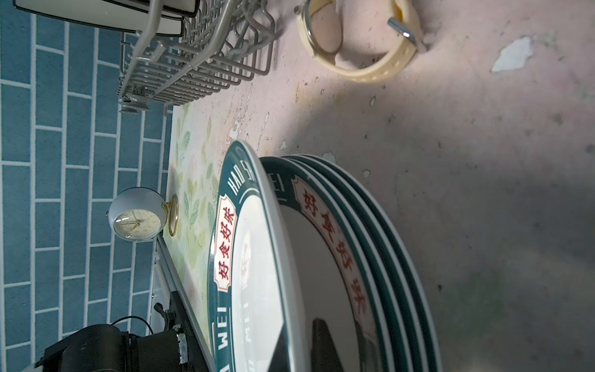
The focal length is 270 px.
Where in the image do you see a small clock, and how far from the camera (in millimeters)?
(135,219), 463 millimeters

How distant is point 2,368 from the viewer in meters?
0.524

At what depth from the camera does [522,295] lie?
9.0 centimetres

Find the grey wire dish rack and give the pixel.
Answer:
(202, 67)

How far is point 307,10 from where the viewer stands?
13.7 centimetres

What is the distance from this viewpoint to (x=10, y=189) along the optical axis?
46.9cm

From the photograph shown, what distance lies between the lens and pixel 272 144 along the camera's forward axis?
0.220 m

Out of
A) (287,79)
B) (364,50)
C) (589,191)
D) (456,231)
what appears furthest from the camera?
(287,79)

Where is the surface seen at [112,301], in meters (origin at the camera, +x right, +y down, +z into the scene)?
(-0.419, 0.243, 0.611)

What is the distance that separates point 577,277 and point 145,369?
16.46 inches

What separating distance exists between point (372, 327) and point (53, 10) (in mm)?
546

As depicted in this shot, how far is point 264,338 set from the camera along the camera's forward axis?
163 millimetres

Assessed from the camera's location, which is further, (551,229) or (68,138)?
(68,138)

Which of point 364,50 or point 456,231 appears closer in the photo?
point 456,231

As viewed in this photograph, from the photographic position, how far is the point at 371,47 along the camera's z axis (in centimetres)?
14.0

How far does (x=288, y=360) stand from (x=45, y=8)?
1.770ft

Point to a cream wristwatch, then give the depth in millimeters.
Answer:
(358, 24), 147 millimeters

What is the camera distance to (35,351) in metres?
0.550

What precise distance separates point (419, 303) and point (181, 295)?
0.436m

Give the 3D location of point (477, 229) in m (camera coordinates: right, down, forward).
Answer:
(0.068, 0.015, 0.101)
